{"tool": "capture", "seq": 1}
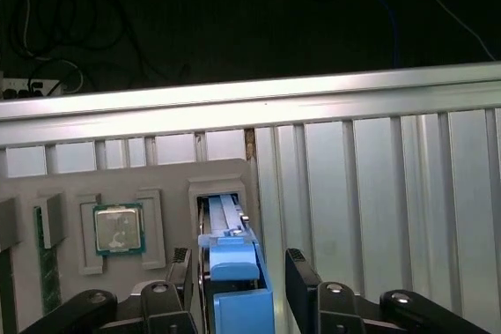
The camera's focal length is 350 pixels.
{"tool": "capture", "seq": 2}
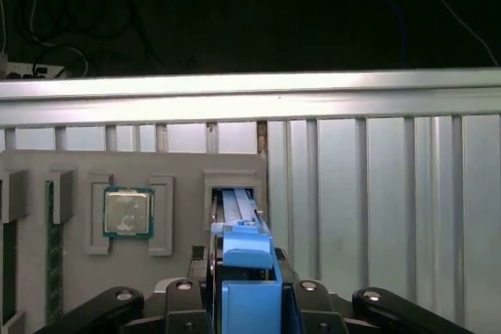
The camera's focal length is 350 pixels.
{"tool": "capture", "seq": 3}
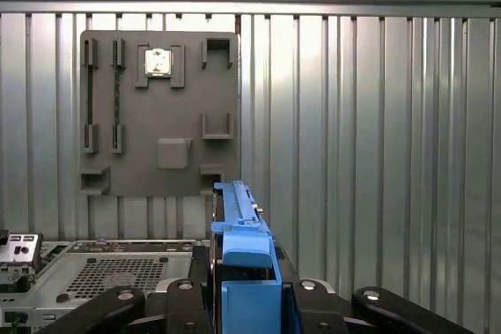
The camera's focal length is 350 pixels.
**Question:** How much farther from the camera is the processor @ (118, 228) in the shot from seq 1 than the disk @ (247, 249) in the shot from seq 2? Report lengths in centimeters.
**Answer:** 12.8 centimeters

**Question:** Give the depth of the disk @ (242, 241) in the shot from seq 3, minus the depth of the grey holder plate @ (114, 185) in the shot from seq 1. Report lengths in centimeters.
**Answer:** -14.0 centimeters

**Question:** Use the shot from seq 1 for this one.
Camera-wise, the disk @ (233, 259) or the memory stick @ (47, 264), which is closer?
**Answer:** The disk

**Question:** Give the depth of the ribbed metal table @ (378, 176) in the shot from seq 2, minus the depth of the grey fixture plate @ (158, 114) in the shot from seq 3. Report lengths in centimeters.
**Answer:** -17.7 centimeters

